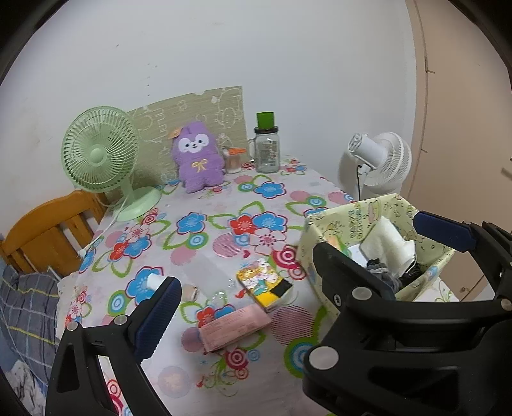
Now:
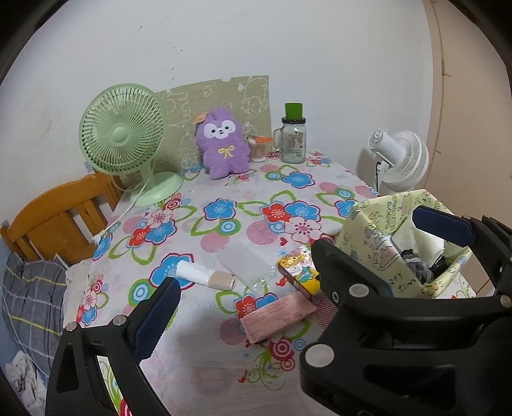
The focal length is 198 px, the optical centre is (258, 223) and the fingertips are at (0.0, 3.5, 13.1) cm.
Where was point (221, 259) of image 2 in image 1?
[187, 272]
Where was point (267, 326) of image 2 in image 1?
[222, 336]
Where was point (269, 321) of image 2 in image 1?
[224, 332]
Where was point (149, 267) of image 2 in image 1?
[126, 280]
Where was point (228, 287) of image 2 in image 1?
[189, 299]
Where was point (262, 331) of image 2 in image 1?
[217, 340]
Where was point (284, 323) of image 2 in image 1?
[237, 334]
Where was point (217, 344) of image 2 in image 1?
[179, 351]
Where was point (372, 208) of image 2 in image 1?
[329, 219]
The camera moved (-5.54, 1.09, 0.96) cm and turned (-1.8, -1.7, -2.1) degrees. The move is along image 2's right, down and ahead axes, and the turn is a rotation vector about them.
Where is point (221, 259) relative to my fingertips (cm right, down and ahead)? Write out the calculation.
Match in image 1: (187, 272)
Lens distortion: too large to triangulate
Estimated depth ≈ 31.8 cm
Right of the camera ≈ -6.1 cm
Down from the camera ≈ 5.8 cm
From the fingertips = (right, down, depth) − fingertips = (-6.1, 5.8, 31.8) − (0.0, 3.5, 13.1) = (-6.1, 2.3, 18.7) cm
Between the fingers? no
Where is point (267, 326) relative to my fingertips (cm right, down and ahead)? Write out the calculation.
Match in image 1: (222, 336)
Lens distortion: too large to triangulate
Estimated depth ≈ 21.7 cm
Right of the camera ≈ 1.1 cm
Down from the camera ≈ 12.4 cm
From the fingertips = (right, down, depth) − fingertips = (1.1, 12.4, 21.7) − (0.0, 3.5, 13.1) = (1.1, 8.9, 8.6) cm
Between the fingers? no
